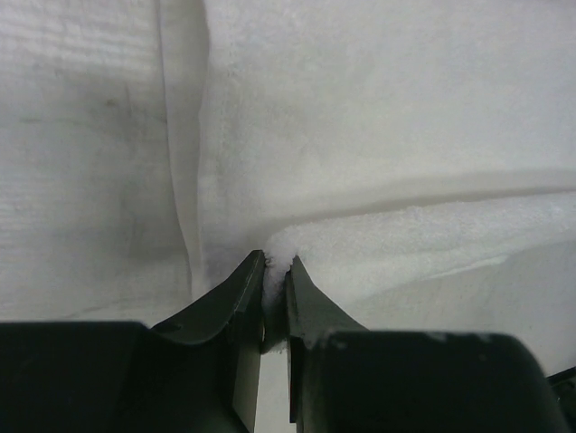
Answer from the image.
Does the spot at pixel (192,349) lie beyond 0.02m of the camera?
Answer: yes
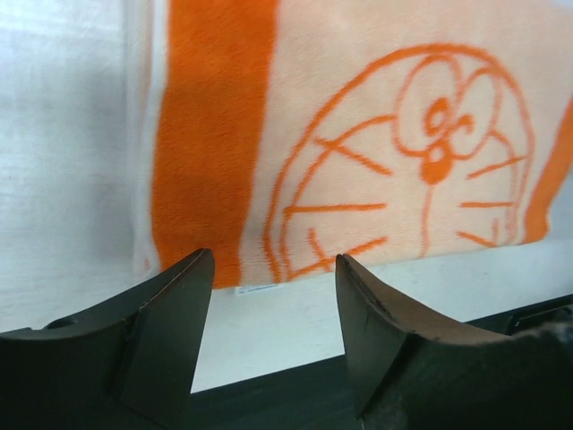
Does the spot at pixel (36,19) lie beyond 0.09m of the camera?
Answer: yes
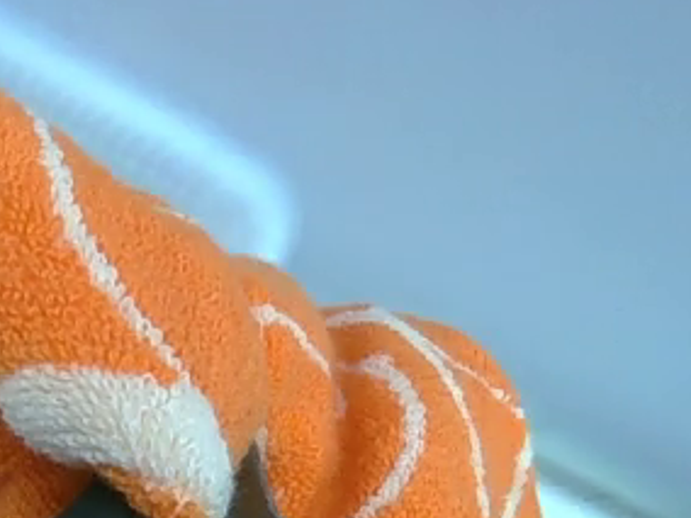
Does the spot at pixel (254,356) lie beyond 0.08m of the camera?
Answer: yes
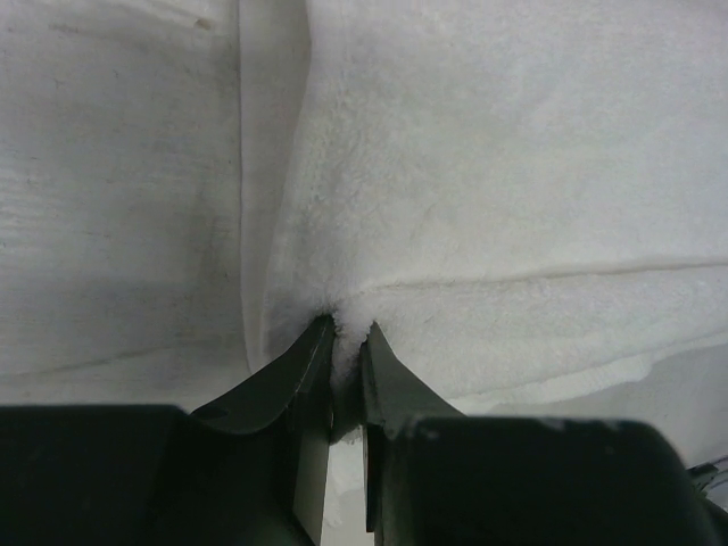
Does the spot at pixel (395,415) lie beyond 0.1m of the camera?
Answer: no
